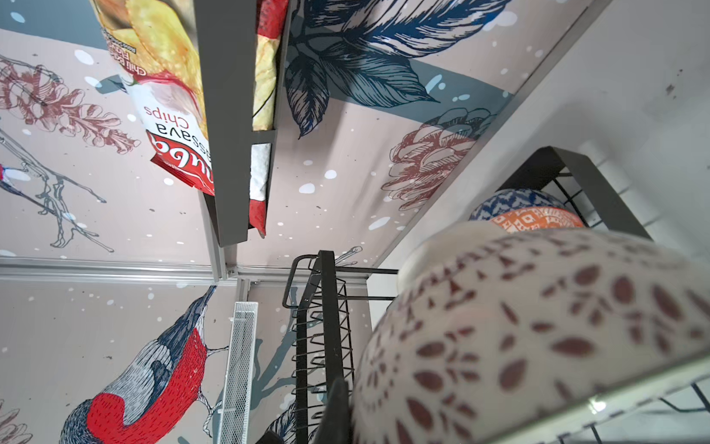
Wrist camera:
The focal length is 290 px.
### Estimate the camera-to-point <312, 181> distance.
57.0 cm

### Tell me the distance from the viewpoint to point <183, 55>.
23.8 cm

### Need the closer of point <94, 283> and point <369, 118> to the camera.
point <369, 118>

